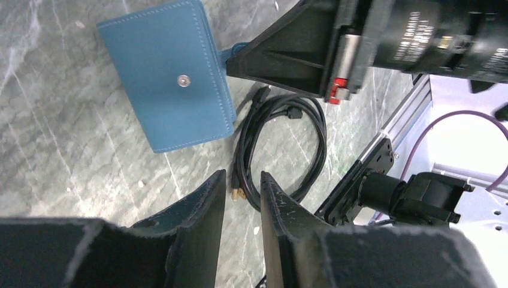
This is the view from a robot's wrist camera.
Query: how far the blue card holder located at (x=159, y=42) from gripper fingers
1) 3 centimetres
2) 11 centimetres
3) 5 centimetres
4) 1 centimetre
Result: 2) 11 centimetres
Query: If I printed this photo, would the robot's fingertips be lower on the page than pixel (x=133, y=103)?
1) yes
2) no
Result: 1) yes
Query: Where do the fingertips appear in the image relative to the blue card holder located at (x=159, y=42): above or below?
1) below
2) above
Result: 1) below
